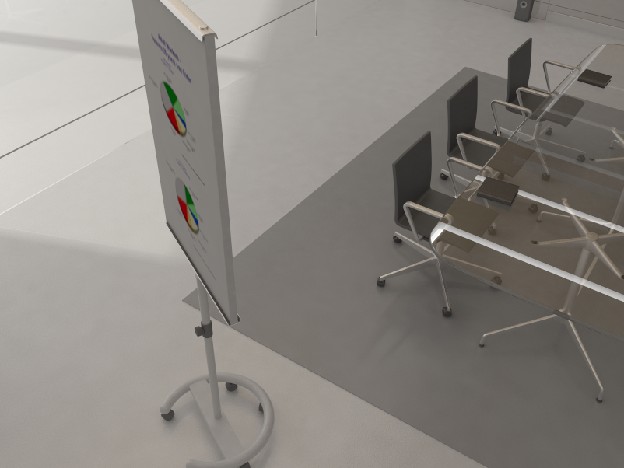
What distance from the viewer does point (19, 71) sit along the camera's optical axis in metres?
4.30

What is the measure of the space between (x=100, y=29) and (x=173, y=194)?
8.48 ft

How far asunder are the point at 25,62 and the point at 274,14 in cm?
254

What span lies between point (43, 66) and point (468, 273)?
3008 millimetres

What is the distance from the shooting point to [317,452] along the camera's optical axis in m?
3.20

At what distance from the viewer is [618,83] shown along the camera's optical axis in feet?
15.1

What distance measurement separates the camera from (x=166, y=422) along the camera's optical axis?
333 cm

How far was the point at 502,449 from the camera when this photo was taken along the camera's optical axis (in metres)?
3.21

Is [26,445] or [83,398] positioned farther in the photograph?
[83,398]

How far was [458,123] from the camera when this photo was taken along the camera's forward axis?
441cm

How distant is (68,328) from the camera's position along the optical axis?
12.5 feet

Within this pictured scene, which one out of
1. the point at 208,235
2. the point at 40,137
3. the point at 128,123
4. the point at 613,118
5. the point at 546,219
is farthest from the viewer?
the point at 128,123

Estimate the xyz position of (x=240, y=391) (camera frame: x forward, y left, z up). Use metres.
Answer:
(3.48, 0.36, -0.79)

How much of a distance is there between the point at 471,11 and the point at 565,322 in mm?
4830

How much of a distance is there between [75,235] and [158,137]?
2.13 metres

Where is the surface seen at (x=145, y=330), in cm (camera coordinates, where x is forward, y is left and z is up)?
(379, 91, -53)

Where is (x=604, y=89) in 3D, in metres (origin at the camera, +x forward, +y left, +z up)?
(4.52, -1.94, 0.96)

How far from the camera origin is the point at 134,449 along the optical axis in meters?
3.22

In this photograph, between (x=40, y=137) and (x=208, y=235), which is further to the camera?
(x=40, y=137)

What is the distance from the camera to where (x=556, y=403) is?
3.42m

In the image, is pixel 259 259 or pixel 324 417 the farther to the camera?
pixel 259 259

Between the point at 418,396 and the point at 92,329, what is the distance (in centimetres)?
179

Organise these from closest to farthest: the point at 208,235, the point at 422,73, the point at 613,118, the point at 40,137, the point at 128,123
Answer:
the point at 208,235 → the point at 613,118 → the point at 40,137 → the point at 128,123 → the point at 422,73
